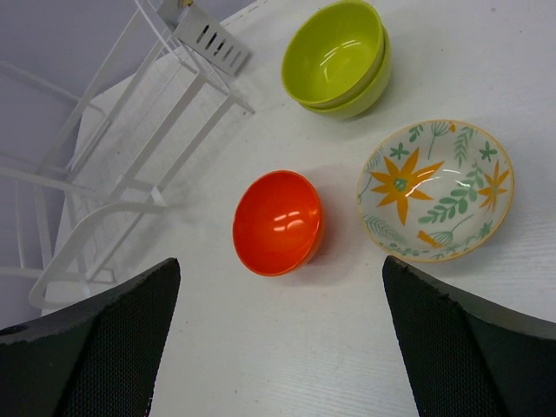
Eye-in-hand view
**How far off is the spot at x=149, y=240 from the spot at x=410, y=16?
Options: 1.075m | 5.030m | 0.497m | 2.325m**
0.497m

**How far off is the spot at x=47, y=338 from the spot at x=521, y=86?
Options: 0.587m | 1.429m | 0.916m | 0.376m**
0.376m

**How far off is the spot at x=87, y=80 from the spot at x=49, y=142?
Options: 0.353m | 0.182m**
0.182m

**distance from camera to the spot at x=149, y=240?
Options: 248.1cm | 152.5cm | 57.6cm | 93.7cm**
57.6cm

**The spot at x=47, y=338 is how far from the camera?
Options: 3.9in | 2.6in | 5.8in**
2.6in

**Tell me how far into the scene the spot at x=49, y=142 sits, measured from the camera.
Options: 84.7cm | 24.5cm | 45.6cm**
84.7cm

